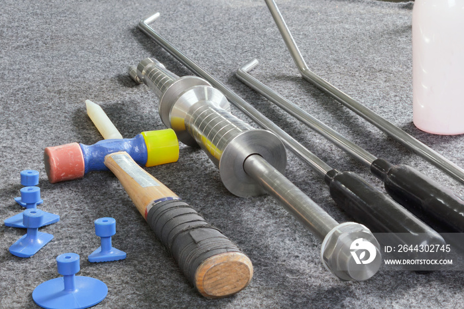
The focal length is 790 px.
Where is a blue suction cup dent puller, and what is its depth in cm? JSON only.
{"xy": [31, 203], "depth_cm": 58.9}
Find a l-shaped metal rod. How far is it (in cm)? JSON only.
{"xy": [236, 100], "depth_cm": 79.6}
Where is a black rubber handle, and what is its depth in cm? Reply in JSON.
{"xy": [376, 208], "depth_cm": 54.2}
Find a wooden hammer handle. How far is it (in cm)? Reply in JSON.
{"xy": [184, 233], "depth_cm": 53.1}
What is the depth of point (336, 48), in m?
1.02
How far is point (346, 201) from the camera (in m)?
0.57
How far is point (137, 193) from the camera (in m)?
0.59
